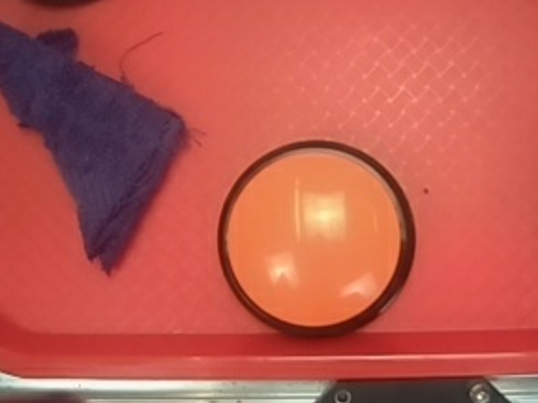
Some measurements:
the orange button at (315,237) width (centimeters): 7.7
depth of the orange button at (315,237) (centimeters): 24.3
